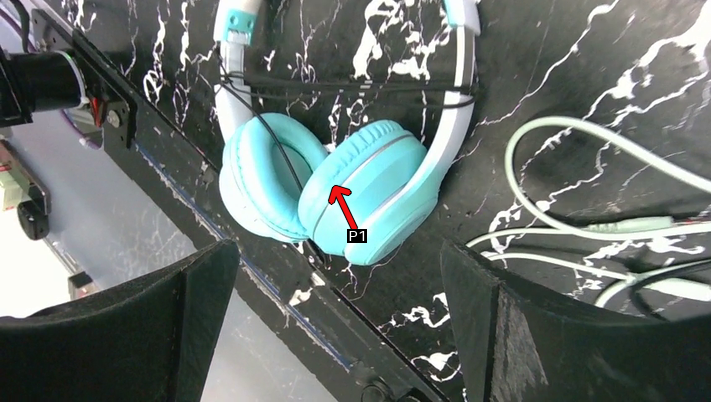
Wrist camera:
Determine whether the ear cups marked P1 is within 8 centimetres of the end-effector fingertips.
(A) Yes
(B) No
(A) Yes
